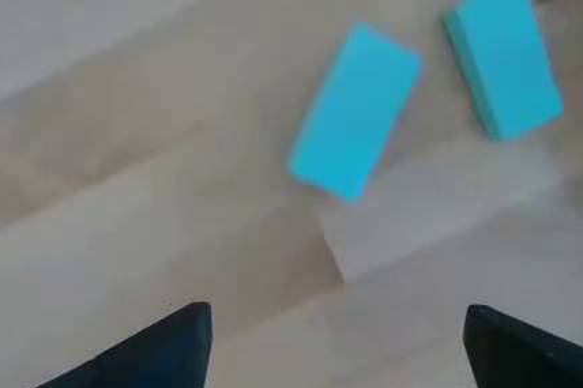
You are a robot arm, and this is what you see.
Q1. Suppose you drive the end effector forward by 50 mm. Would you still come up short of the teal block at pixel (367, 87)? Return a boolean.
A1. true

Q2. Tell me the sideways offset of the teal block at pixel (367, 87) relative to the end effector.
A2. The lateral move that lines the hand up with the teal block at pixel (367, 87) is 0.6 in to the right.

